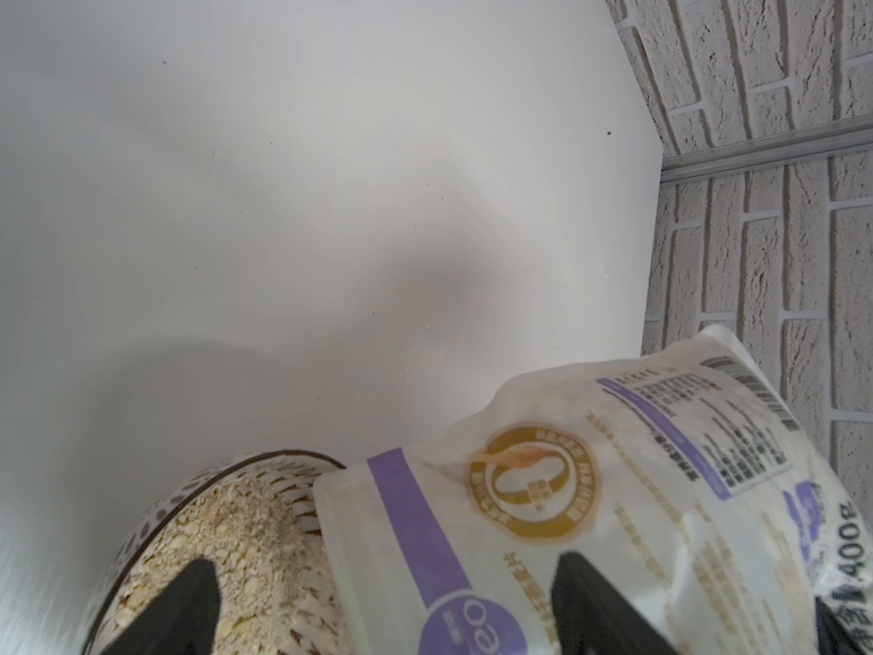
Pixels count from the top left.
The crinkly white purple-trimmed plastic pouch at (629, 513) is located 8.4 centimeters from the end effector's fingertips.
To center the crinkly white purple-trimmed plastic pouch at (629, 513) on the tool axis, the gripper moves 7.3 centimeters to the right and 2.6 centimeters down.
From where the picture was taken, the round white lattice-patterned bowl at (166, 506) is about 13.3 centimeters away.
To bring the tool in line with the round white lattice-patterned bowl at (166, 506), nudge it left.
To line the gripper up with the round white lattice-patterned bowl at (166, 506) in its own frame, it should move 6.6 centimeters to the left and 2.0 centimeters down.
